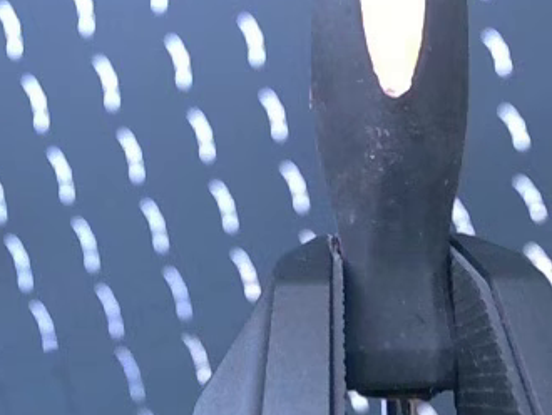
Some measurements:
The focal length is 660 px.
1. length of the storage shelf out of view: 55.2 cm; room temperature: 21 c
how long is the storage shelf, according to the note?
the storage shelf is 55.2 cm long.
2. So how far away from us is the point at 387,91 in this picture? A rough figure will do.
approx. 3 inches
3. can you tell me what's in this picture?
two dark gripper jaws are holding a dark piece with a bright opening near its top, in front of a blue-grey background with white marks.
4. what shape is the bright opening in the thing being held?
the part in view is like a long oval that narrows toward the bottom.
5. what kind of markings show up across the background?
it has rows of short, slightly curved white dashes.
